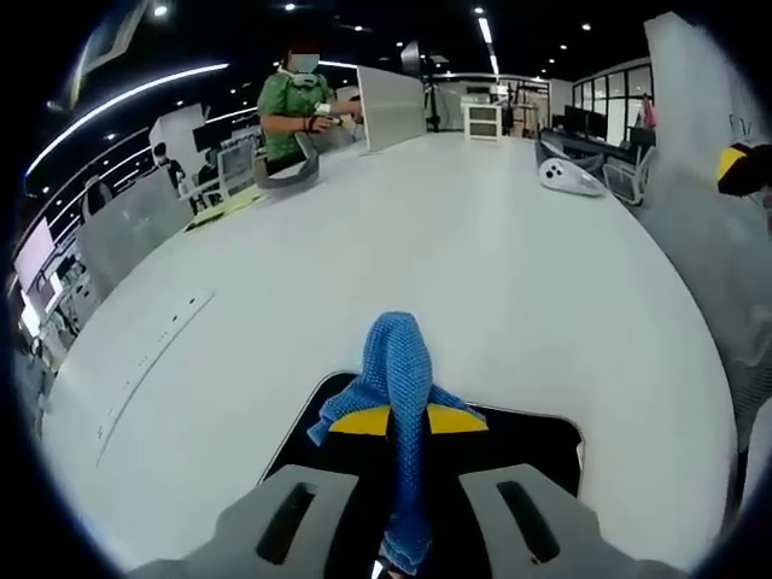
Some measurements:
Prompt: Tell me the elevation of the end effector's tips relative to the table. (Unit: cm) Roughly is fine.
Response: 2 centimeters.

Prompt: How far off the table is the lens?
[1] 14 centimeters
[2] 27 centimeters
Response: 1

